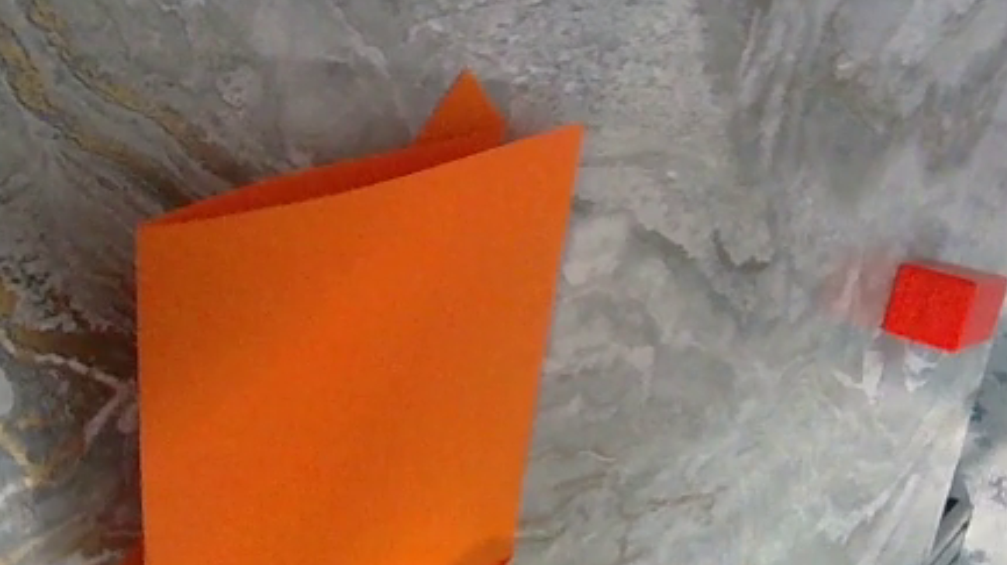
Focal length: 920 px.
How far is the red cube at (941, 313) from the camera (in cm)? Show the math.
Physical size ≈ 3.4 cm
Opposite edges: (932, 350), (953, 267)
Apparent size = √((953 − 932)² + (350 − 267)²) = 86 px
Distance from the camera = focal length × physical size / apparent size = 920 × 3.4 / 86 = 36.4 cm
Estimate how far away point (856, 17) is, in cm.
26.9
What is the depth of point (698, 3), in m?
0.203
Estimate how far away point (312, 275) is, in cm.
12.7
